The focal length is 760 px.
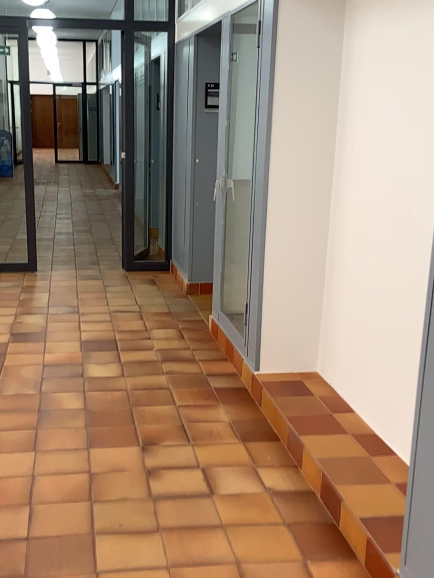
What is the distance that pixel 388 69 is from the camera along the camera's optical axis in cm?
348

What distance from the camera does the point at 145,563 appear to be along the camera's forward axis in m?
2.65

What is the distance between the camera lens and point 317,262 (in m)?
4.36

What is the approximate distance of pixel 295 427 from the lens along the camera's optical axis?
3759mm

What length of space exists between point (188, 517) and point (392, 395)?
41.1 inches

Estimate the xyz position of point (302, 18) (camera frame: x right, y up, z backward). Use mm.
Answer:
(441, 1395, -4019)

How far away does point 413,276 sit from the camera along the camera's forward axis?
10.3 ft

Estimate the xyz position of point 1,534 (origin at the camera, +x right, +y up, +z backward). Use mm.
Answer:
(-804, -920, -2779)

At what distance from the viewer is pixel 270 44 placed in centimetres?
420

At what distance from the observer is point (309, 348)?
447 cm

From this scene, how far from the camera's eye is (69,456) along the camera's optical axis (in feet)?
11.4

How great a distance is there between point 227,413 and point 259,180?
4.40ft

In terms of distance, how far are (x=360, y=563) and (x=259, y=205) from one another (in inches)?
87.5

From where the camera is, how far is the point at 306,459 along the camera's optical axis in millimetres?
3395

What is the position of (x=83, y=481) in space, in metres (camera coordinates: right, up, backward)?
(-0.57, -0.83, -3.23)

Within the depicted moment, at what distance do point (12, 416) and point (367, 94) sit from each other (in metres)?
2.39
